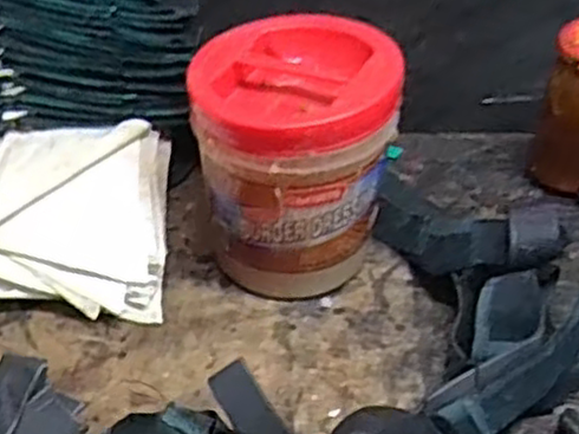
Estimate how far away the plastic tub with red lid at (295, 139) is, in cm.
51.1
